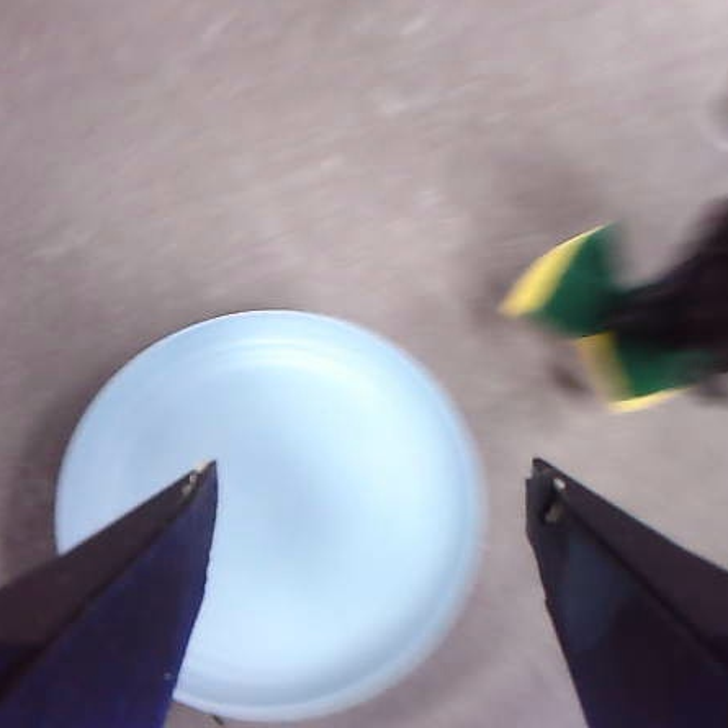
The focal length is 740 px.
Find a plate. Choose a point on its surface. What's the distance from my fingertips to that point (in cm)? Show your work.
Where the fingertips would meet: at (372, 486), depth: about 13.3 cm
Plate: at (347, 543), depth: about 37.8 cm
Forward = object depth - fingertip depth = 37.8 - 13.3 = 24.5 cm
Right of the fingertips: about -1.3 cm
Down from the fingertips: about 7.9 cm
Straight-line distance = sqrt(forward^2 + right^2 + down^2) = sqrt(24.5^2 + (-1.3)^2 + 7.9^2) = 25.8 cm
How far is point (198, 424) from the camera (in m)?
0.393
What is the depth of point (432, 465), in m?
0.401
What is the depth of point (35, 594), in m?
0.086
